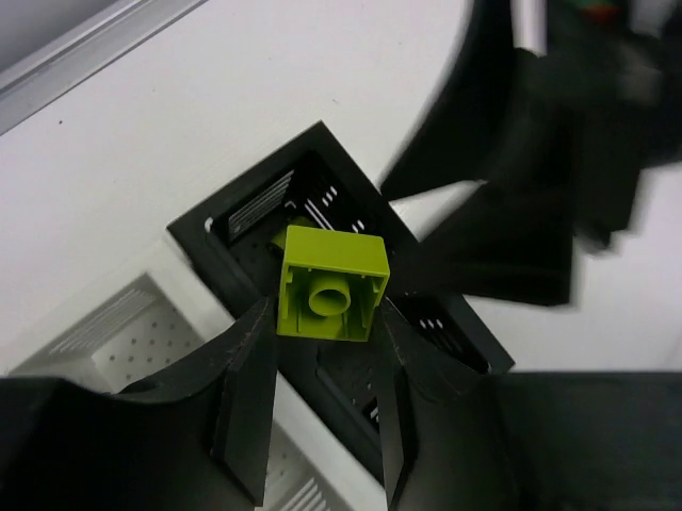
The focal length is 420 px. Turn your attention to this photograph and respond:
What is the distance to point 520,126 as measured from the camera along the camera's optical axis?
4.72 inches

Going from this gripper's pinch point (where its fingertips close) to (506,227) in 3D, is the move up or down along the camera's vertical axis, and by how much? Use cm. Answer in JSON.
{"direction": "up", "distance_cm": 2.9}

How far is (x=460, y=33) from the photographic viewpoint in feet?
1.460

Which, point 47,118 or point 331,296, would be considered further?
point 47,118

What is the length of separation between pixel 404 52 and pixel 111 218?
0.317 m

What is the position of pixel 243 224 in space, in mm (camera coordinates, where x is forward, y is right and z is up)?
(283, -69, 22)

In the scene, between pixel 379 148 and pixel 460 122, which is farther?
pixel 379 148

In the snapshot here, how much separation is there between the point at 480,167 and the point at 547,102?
0.104m

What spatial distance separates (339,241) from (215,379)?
0.207 feet

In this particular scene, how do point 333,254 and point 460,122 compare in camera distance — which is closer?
point 333,254

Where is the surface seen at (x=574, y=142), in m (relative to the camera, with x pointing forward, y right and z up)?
(0.110, 0.061, 0.030)

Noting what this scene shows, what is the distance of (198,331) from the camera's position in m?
0.205

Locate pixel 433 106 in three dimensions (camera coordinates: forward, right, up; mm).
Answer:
(188, 40, 67)

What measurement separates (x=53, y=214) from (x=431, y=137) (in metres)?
0.287

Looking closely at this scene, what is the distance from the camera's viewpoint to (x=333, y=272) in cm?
12.8

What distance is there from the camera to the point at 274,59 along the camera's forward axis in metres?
0.383

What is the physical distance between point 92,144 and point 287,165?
0.198 meters

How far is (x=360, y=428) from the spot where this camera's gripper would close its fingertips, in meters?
0.103

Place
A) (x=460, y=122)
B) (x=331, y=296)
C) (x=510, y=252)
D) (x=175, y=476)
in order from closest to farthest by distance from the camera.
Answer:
(x=175, y=476), (x=331, y=296), (x=510, y=252), (x=460, y=122)

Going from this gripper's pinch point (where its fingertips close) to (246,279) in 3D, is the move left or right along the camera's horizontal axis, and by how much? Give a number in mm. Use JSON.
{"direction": "left", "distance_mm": 44}

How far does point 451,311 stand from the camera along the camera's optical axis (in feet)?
0.803

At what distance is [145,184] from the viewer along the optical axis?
1.099ft

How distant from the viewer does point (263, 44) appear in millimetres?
383

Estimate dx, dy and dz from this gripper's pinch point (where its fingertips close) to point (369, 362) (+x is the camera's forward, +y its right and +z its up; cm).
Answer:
(18.7, 2.6, -6.7)

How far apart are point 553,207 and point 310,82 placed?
1.013ft

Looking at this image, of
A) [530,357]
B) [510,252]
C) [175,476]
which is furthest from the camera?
[530,357]

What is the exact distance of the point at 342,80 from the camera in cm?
39.8
